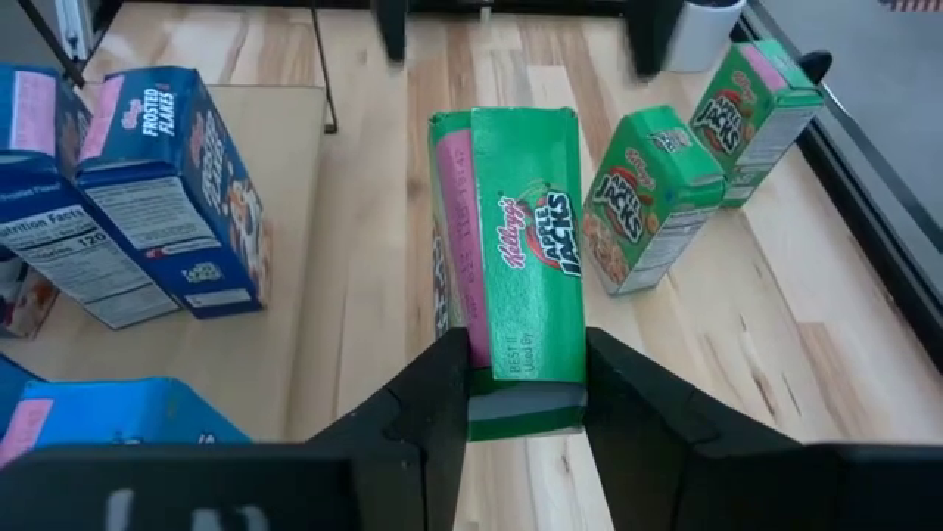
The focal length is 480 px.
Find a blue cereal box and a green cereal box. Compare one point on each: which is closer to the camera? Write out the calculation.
Blue cereal box: at (165, 182), depth ~ 20.2 cm
Green cereal box: at (503, 149), depth ~ 11.1 cm
Comparison: 11.1 < 20.2
Closer to the camera: green cereal box
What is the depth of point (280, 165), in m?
0.37
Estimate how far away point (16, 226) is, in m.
0.20
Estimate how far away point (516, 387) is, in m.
0.09
